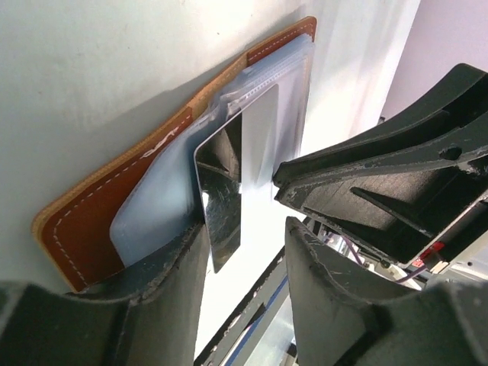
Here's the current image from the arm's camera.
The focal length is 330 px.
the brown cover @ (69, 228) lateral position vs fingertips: left 4 centimetres
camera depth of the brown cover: 8 centimetres
